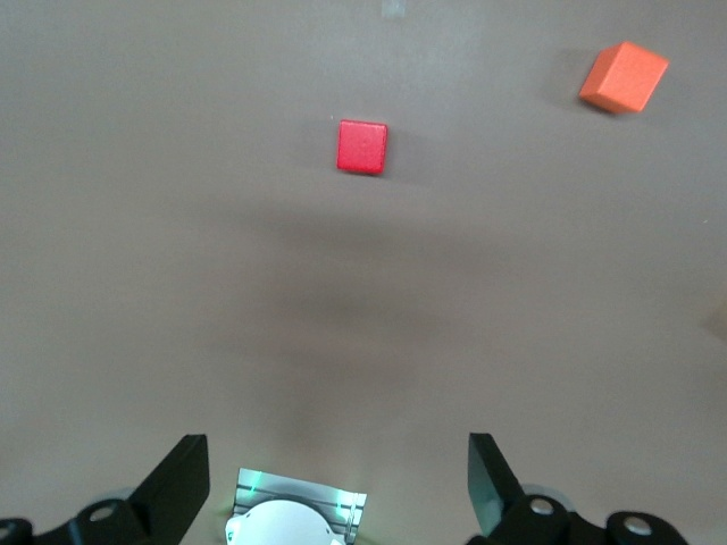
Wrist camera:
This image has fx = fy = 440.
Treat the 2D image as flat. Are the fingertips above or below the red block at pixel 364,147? below
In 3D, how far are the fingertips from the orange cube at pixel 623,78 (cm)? 44
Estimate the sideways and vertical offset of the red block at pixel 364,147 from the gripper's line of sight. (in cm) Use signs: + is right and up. [1, 17]
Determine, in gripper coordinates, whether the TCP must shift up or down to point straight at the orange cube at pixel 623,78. up
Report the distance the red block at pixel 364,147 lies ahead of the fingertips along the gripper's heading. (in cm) 31
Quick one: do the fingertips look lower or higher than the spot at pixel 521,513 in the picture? higher
